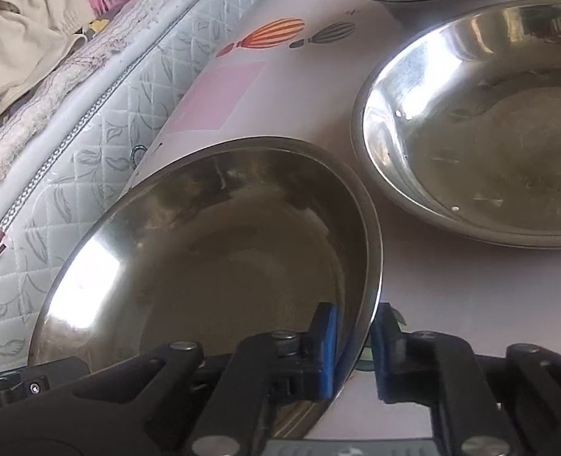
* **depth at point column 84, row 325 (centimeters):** 21.4
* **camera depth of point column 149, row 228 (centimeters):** 23.5
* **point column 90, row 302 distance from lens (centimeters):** 22.0
